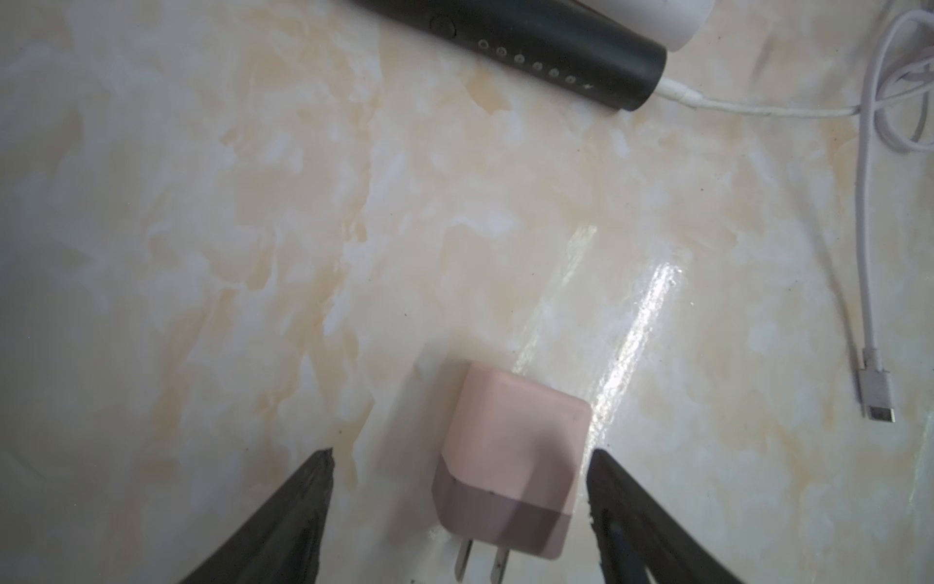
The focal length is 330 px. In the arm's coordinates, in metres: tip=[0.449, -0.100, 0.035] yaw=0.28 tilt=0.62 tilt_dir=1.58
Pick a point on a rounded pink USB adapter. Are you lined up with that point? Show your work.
Rounded pink USB adapter: at (504, 487)
Where the gripper would land if lowered vertically: (462, 469)
Offset right in the image ≈ 0.013 m
Offset up in the image ≈ -0.006 m
Image right, in the arm's axes = (cos(yaw), sin(yaw)) = (cos(0.28), sin(0.28)) = (0.961, 0.276)
Image up, in the arm's axes = (-sin(yaw), cos(yaw)) = (-0.276, 0.961)
Move = offset right × image right + offset up × image up = 0.013 × (0.961, 0.276) + (-0.006) × (-0.276, 0.961) = (0.014, -0.002) m
Target = tip + move = (0.449, -0.100) + (0.014, -0.002) = (0.463, -0.102) m
Length of the move = √(0.014² + (-0.002)²) = 0.014 m
Lined up (within 0.02 m)? 0.014 < 0.02, so yes
